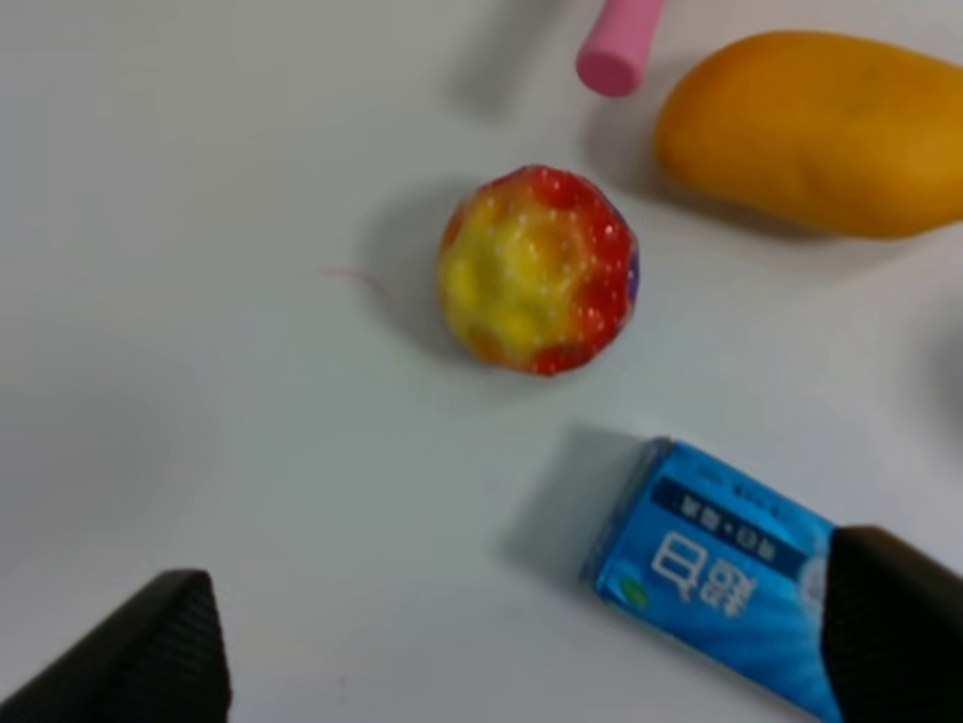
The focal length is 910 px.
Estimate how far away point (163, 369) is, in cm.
30.6
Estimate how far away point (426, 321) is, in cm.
30.4
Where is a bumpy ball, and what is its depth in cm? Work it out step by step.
Location: (534, 270)
Endpoints: (469, 197), (602, 347)
Apparent span = √((602 - 469)² + (347 - 197)²) = 200 px
Physical span ≈ 5.9 cm
Distance from the camera = focal length × physical span / apparent span = 910 × 5.9 / 200 = 26.8 cm
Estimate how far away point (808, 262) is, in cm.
30.1
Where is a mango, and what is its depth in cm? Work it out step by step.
Location: (819, 134)
Endpoints: (801, 228), (828, 33)
Apparent span = √((828 - 801)² + (228 - 33)²) = 197 px
Physical span ≈ 5.7 cm
Distance from the camera = focal length × physical span / apparent span = 910 × 5.7 / 197 = 26.3 cm
